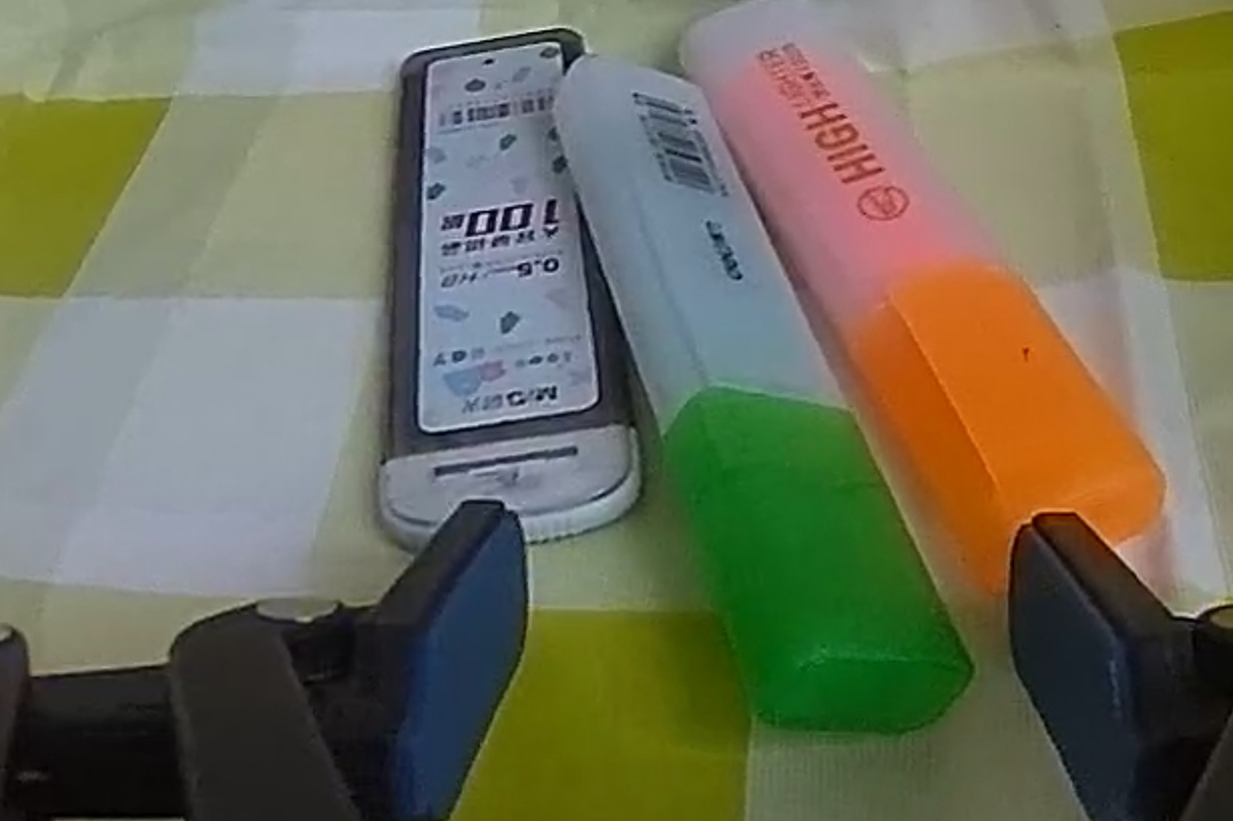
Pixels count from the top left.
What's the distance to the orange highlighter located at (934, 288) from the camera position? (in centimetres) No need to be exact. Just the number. 19
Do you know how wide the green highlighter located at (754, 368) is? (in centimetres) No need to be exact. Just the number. 2
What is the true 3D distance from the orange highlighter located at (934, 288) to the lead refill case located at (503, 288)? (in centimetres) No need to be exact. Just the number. 6
